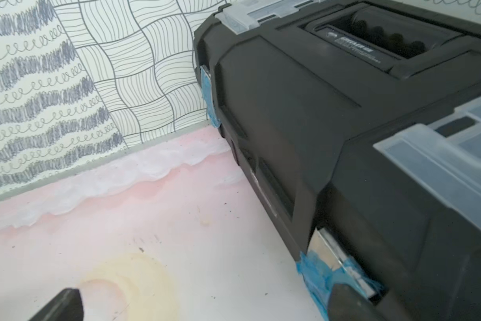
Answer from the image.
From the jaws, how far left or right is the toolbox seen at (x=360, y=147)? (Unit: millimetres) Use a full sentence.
The left-right offset of the toolbox seen at (x=360, y=147) with respect to the end effector is 87 mm to the right.
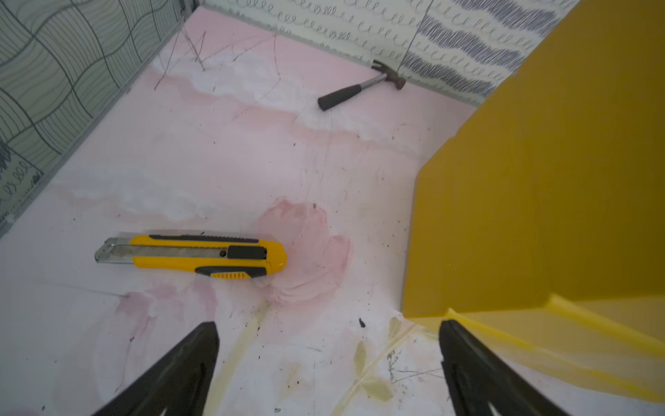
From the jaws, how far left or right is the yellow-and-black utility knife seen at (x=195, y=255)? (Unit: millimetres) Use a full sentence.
The left-right offset of the yellow-and-black utility knife seen at (x=195, y=255) with respect to the end effector is 124 mm to the left.
